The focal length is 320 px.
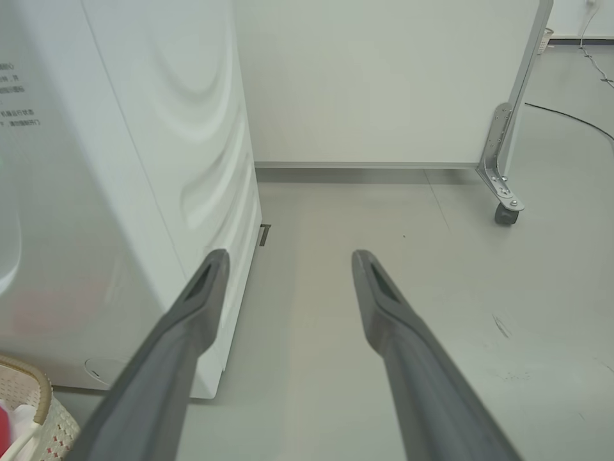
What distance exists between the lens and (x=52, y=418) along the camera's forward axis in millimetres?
309

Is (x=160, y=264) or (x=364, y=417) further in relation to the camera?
(x=364, y=417)

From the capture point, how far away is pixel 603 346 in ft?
1.745

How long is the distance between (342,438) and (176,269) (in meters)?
0.326

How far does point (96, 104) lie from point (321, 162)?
71.0 centimetres

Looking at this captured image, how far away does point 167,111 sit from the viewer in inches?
12.01

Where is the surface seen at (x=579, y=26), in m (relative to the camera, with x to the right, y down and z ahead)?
(2.013, -1.508, 2.514)

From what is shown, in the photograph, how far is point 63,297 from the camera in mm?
286

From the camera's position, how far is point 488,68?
73.5 cm

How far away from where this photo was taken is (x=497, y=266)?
0.681 meters

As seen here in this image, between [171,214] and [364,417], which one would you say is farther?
[364,417]

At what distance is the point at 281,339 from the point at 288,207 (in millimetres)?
418

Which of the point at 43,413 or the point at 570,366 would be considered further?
the point at 570,366

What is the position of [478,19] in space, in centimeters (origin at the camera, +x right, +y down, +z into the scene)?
(34.1, -42.2, 68.0)

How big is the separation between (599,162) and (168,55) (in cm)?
125.5

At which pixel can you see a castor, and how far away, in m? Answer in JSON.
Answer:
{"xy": [501, 210], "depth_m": 0.772}

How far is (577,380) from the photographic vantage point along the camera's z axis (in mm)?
486

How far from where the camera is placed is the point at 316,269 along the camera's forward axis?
0.685m
